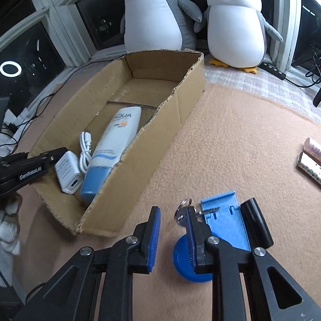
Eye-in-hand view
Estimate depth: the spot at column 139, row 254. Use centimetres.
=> Approximately 6.8 centimetres
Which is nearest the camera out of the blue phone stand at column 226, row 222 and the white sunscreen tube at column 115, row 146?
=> The blue phone stand
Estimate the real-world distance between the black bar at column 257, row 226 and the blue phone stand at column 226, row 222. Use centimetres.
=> Approximately 3.0 centimetres
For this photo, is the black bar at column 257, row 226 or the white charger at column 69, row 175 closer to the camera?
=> The black bar
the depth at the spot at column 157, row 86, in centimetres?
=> Approximately 24.4 centimetres
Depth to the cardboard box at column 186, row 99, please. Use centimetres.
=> Approximately 16.8 centimetres
